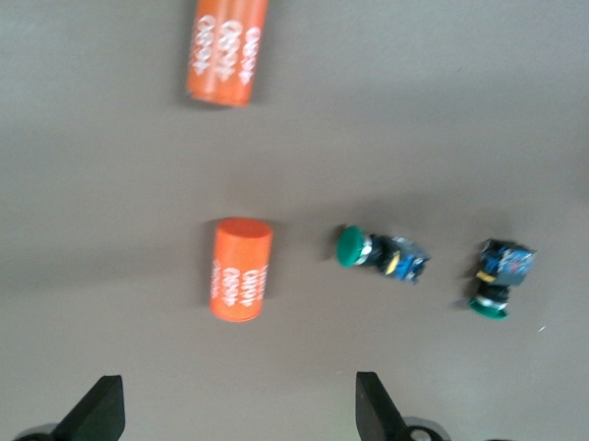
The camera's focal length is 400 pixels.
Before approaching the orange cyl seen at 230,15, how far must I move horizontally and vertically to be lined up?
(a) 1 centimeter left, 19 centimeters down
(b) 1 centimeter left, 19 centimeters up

b

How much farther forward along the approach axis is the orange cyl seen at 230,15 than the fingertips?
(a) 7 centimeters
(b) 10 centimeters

b

